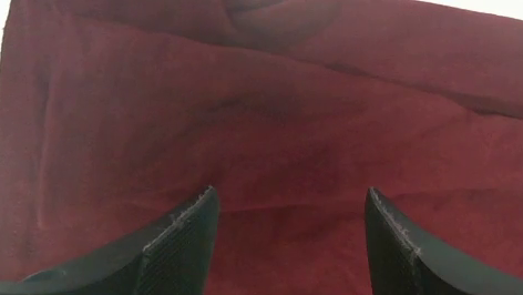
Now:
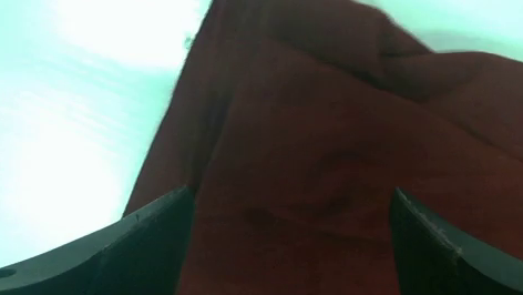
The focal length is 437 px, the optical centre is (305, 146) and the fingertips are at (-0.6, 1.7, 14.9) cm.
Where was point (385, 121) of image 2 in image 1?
[250, 82]
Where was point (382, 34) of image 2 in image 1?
out of view
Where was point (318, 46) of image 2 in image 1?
[154, 12]
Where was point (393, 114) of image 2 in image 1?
[258, 73]
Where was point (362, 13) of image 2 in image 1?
out of view
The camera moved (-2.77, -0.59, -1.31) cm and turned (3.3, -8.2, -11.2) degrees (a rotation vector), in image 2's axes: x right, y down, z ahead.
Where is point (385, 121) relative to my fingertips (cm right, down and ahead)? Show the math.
Same point in image 1: (250, 82)
Lens distortion: small
Corrected for the turn = (250, 82) rotated by (-3.3, 8.2, 11.2) degrees = (323, 104)
Shift in x = 323 - 385 = -62 px
Pixels from centre = 323 - 305 = 18 px
Depth = (focal length * move right - pixels from centre * move ahead) / shift = (437 * (-2.77) - 18 * (-1.31)) / (-62) = (-1210.49 - (-23.58)) / (-62) = -1186.91 / (-62) = 19.1 cm
Right of the camera = (x - centre x) * depth / focal length = (385 - 305) * 19.1 / 437 = 3.5 cm
Down from the camera = (y - centre y) * depth / focal length = (121 - 146) * 19.1 / 437 = -1.1 cm
From the fingertips = (right, down, depth) - fingertips = (3.5, -1.1, 19.1) - (-0.6, 1.7, 14.9) = (4.1, -2.8, 4.2) cm
Would the fingertips close on that exact spot? no
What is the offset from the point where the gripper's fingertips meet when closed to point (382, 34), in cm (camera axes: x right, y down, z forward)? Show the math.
Same point in image 1: out of view, so can't triangulate
Depth: about 18.4 cm
Right of the camera = (x - centre x) * depth / focal length = (382 - 305) * 18.4 / 437 = 3.2 cm
Down from the camera = (y - centre y) * depth / focal length = (34 - 146) * 18.4 / 437 = -4.7 cm
From the fingertips = (right, down, depth) - fingertips = (3.2, -4.7, 18.4) - (-0.6, 1.7, 14.9) = (3.8, -6.4, 3.5) cm
Would the fingertips close on that exact spot? no
